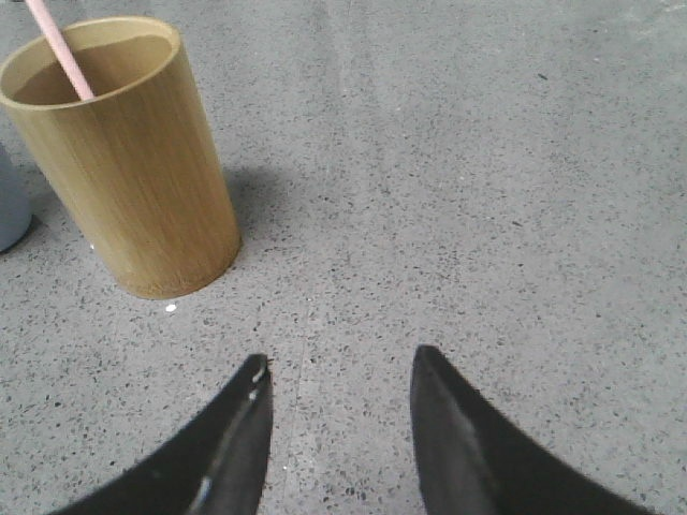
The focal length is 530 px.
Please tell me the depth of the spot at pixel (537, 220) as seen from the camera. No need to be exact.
The spot at pixel (537, 220) sits about 33 centimeters away.
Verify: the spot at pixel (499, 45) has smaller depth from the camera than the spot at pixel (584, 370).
no
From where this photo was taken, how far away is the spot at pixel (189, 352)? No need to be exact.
The spot at pixel (189, 352) sits about 28 centimeters away.
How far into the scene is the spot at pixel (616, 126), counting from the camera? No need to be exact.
About 38 centimeters.
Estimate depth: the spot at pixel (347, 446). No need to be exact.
The depth is 24 centimeters.
